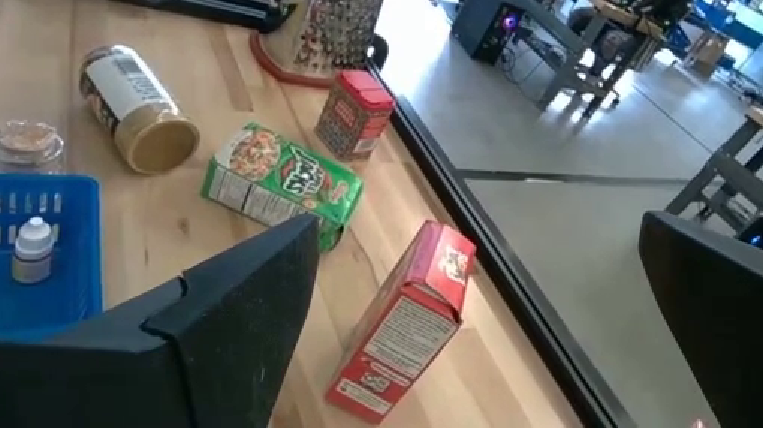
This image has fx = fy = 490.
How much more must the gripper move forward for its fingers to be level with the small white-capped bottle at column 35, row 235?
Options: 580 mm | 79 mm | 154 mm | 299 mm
154 mm
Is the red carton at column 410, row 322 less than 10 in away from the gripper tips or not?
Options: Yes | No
Yes
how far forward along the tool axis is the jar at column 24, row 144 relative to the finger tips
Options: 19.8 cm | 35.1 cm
19.8 cm
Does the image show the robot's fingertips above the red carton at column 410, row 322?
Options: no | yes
yes
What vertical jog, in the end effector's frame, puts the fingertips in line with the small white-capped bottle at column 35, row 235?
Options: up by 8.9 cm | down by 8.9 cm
down by 8.9 cm
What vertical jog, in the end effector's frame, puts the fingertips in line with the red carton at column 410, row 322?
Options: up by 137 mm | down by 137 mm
down by 137 mm
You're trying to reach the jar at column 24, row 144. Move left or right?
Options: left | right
left
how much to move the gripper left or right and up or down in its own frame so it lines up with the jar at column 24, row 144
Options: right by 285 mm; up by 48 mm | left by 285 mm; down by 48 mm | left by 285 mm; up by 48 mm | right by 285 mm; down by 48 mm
left by 285 mm; down by 48 mm
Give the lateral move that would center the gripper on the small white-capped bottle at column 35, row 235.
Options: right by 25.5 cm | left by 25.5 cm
left by 25.5 cm
